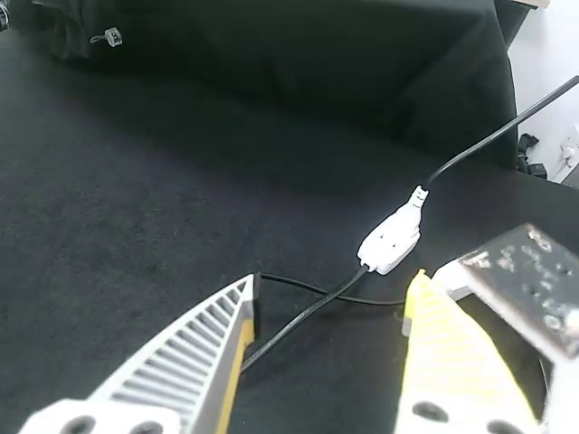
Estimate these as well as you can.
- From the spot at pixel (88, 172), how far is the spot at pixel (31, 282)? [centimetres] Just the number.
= 11.0
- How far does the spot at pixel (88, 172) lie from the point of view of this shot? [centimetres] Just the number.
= 34.2
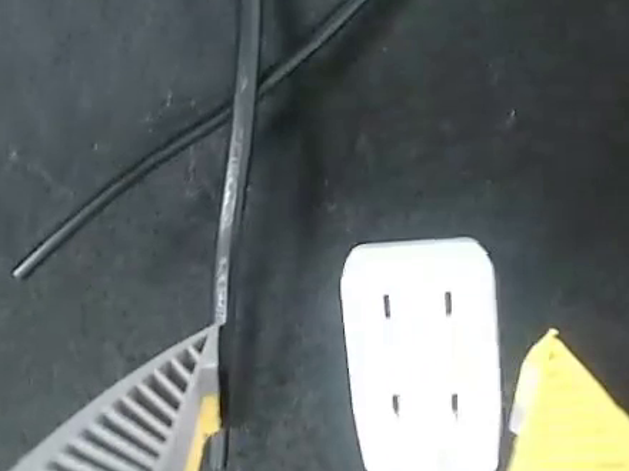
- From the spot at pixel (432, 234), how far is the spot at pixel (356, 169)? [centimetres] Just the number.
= 2.2
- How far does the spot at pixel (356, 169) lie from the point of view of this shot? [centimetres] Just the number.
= 14.6
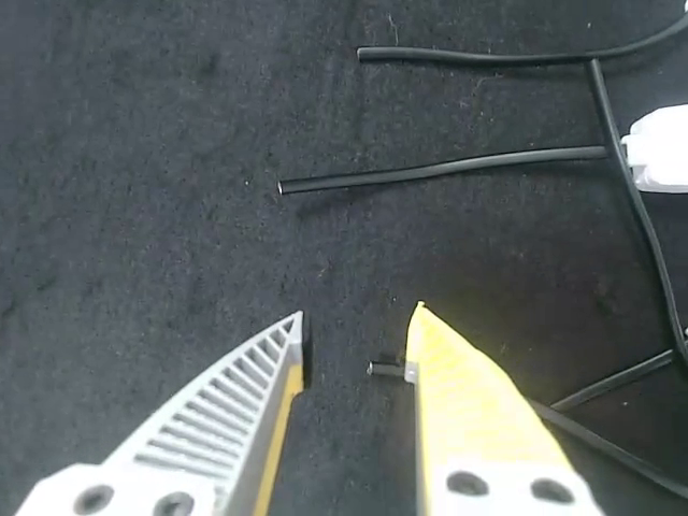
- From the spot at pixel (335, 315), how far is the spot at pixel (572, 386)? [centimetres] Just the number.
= 9.4
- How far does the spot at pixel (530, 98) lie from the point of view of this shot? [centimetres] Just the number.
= 19.3
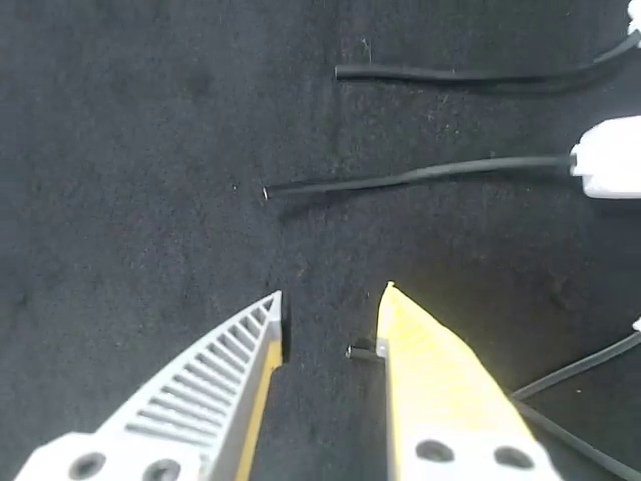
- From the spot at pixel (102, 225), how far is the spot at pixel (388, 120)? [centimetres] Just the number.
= 13.7
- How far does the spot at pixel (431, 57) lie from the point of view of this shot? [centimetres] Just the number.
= 20.4
